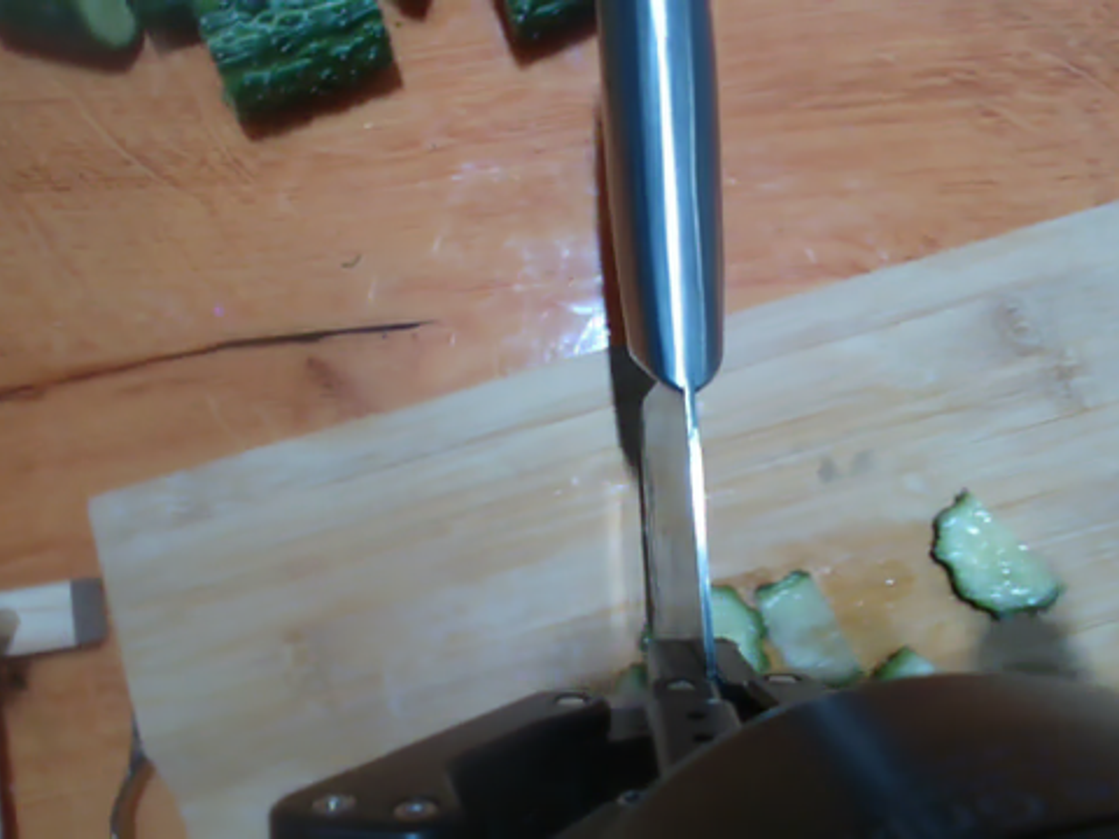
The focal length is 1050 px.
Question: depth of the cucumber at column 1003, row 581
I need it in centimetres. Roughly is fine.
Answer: 29 centimetres

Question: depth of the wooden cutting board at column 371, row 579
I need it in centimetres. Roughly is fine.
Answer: 31 centimetres

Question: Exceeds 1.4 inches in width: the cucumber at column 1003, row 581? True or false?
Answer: False

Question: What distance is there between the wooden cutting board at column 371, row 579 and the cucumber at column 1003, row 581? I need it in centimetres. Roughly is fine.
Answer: 18 centimetres

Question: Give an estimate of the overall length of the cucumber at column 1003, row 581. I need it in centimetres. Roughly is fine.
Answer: 3 centimetres

